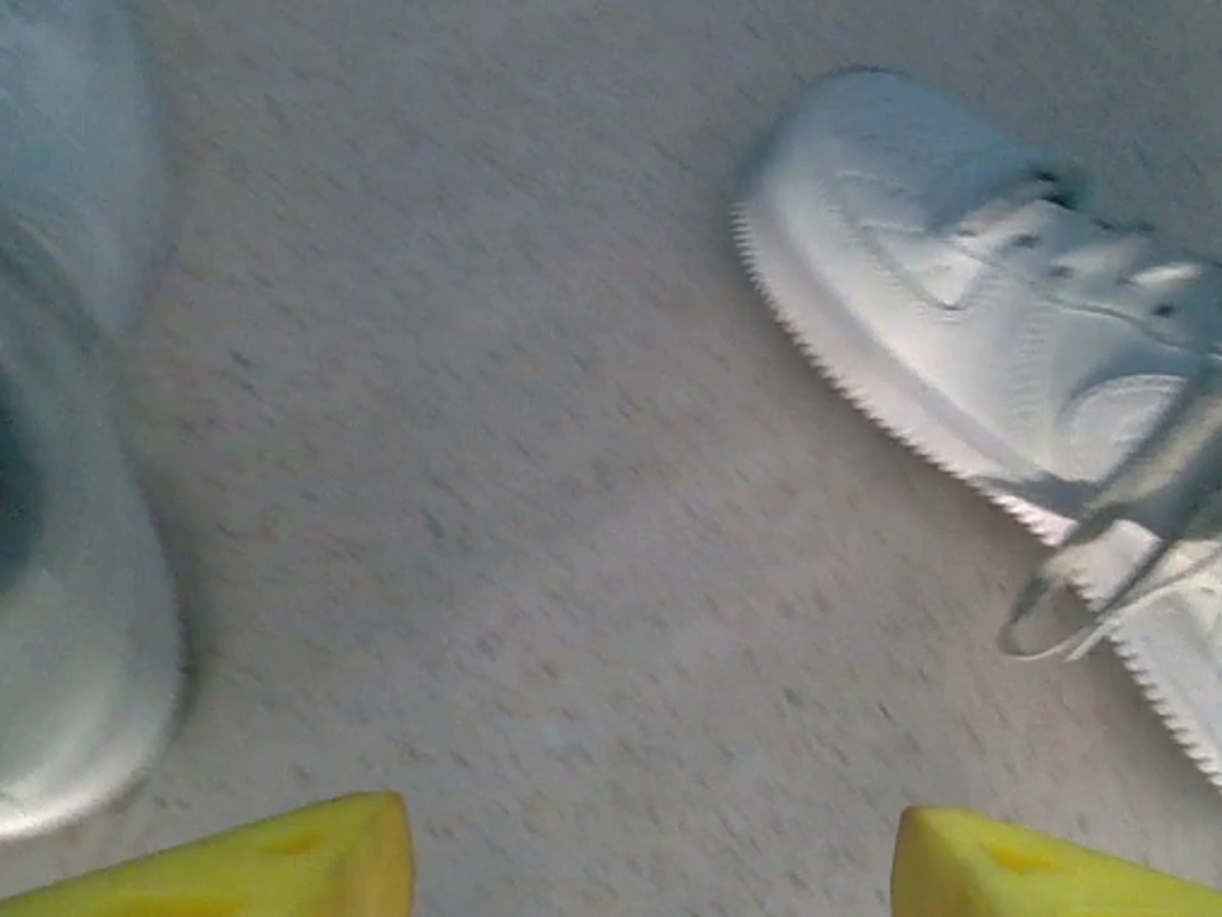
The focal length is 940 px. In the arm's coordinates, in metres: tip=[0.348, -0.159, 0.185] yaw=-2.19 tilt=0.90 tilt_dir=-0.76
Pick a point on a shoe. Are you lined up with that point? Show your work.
Shoe: at (1187, 419)
Where the gripper would land, going straight down: (543, 894)
Offset right in the image ≈ 0.142 m
Offset up in the image ≈ 0.105 m
Image right, in the arm's axes = (cos(yaw), sin(yaw)) = (cos(-2.19), sin(-2.19)) = (-0.580, -0.814)
Image up, in the arm's axes = (-sin(yaw), cos(yaw)) = (0.814, -0.580)
Move = offset right × image right + offset up × image up = 0.142 × (-0.580, -0.814) + 0.105 × (0.814, -0.580) = (0.003, -0.176) m
New position = tip + move = (0.348, -0.159) + (0.003, -0.176) = (0.351, -0.335) m
Length of the move = √(0.003² + (-0.176)²) = 0.176 m
Lined up (within 0.02 m)? 0.176 ≥ 0.02, so no
